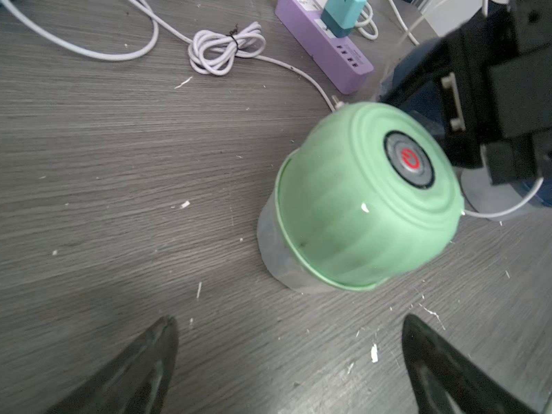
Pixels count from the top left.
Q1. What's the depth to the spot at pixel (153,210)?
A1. 6.3 inches

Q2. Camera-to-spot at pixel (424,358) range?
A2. 3.1 inches

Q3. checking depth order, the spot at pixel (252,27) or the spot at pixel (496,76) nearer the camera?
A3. the spot at pixel (496,76)

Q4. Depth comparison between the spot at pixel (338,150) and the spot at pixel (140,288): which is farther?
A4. the spot at pixel (140,288)

